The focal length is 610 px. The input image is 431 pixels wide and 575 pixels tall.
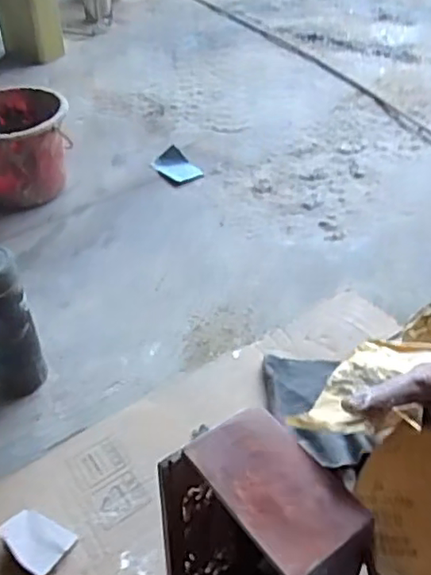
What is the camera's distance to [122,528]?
2.216 feet

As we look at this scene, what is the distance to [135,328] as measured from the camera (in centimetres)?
91.7

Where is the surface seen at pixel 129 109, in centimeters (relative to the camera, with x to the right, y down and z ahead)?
(-20.3, -42.2, 141.7)

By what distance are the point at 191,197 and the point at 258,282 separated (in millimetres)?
266

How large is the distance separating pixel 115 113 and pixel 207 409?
2.834 feet

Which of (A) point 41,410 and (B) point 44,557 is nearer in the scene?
(B) point 44,557

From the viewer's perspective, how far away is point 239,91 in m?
1.45

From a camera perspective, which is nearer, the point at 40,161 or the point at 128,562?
the point at 128,562

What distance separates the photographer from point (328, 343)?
2.833 feet

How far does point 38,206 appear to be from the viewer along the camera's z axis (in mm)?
1139

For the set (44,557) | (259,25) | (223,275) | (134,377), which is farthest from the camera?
(259,25)

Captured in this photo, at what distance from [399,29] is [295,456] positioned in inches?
64.50

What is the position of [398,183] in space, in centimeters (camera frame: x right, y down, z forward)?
(34.7, -19.9, 116.1)

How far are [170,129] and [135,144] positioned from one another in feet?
0.35

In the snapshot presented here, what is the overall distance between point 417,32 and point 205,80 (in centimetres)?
66.2

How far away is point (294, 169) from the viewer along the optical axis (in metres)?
1.22

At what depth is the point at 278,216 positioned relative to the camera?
3.673 ft

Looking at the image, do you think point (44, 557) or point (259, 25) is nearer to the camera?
point (44, 557)

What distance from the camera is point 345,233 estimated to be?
1.06 meters

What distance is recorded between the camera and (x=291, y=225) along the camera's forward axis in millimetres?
1100

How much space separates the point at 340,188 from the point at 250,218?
200 mm

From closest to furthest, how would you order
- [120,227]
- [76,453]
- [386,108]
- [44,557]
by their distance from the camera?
1. [44,557]
2. [76,453]
3. [120,227]
4. [386,108]

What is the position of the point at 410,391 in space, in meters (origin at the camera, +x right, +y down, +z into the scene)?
(0.132, 0.069, 0.422)
